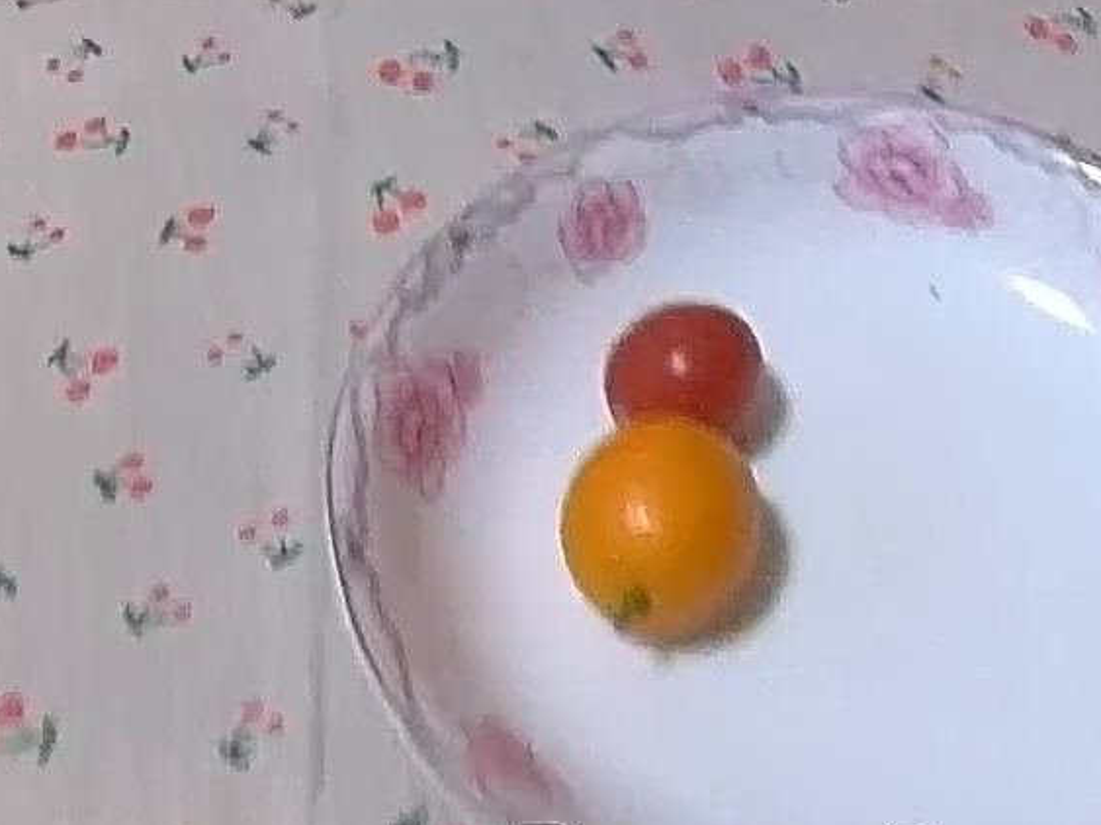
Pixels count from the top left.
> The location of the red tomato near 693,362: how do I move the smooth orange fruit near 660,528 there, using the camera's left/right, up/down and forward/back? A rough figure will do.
right by 5 mm, up by 29 mm and forward by 23 mm
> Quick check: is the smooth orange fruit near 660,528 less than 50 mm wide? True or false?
true
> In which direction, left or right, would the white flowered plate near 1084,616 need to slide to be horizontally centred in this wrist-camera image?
left
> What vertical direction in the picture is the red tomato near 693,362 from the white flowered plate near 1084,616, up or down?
up
